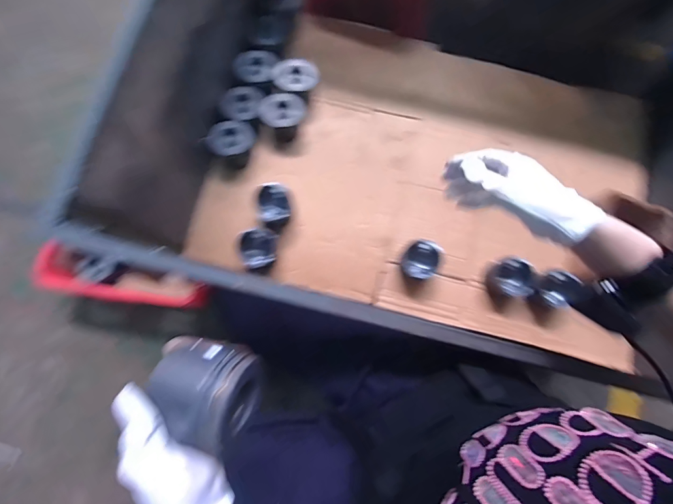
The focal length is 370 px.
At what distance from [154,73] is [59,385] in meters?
0.976

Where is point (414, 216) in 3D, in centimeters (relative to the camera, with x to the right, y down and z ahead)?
(19.2, -8.8, 90.9)

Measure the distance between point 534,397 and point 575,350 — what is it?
0.419 m

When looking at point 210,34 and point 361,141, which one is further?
point 361,141

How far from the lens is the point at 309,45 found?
3.176 ft

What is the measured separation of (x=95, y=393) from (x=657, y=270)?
52.37 inches

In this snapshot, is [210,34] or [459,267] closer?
[210,34]

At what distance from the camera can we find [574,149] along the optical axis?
2.855 feet

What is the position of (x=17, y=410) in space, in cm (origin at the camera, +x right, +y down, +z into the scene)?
(-89.8, 44.9, 104.3)

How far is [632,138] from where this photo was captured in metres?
0.904

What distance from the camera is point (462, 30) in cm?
126.5

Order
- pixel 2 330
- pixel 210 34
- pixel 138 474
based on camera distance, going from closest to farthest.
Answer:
pixel 138 474, pixel 210 34, pixel 2 330

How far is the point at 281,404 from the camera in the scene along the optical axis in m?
1.136

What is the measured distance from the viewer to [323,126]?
907 mm

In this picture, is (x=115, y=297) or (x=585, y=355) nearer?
(x=585, y=355)

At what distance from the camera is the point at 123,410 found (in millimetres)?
314

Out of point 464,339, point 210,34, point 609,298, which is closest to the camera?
point 609,298

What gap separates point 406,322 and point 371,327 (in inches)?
1.76

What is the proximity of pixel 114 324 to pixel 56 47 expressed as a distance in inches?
42.24

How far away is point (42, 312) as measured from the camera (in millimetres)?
1087

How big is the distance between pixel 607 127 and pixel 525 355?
0.786 meters

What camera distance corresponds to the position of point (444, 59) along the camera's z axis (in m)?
0.973

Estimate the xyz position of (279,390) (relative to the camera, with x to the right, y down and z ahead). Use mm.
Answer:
(-175, 429, 1142)
